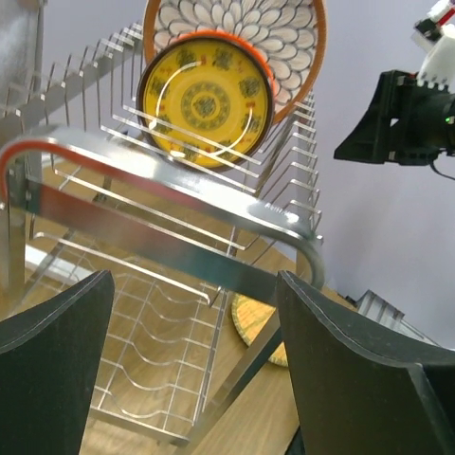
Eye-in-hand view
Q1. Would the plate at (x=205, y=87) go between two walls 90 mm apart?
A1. No

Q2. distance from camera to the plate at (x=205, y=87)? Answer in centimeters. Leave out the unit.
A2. 41.7

